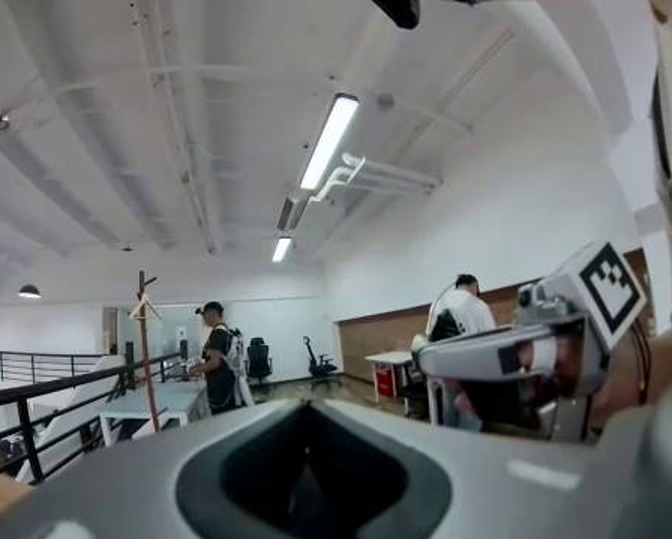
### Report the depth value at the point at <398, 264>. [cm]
~351.3 cm

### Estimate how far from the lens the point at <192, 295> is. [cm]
~469.0 cm

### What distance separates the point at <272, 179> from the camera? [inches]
~124.1 in

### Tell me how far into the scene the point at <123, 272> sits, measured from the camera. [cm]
~406.1 cm

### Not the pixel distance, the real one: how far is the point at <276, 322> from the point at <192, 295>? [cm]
~216.5 cm

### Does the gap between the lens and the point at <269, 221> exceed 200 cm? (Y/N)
Y

